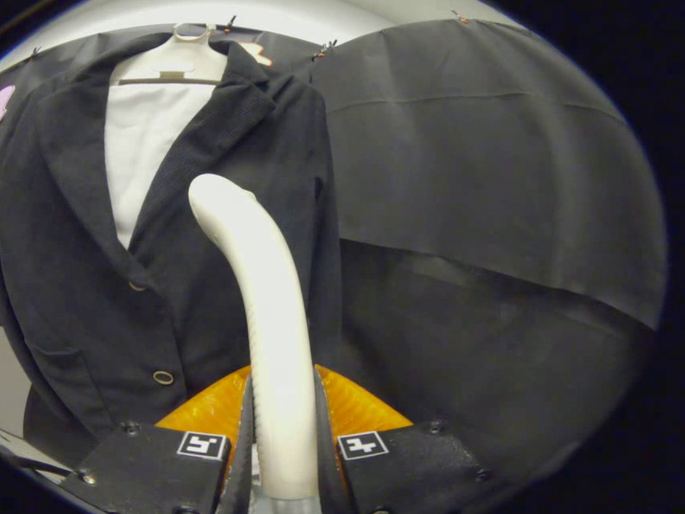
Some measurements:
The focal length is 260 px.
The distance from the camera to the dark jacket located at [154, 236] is 0.177 meters.
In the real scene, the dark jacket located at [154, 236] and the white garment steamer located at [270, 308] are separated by 0.153 meters, point to point.
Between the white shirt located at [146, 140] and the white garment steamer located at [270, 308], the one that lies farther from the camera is the white shirt.
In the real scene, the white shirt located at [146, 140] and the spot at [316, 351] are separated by 0.362 meters, point to point.
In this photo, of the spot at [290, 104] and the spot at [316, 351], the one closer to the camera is the spot at [290, 104].
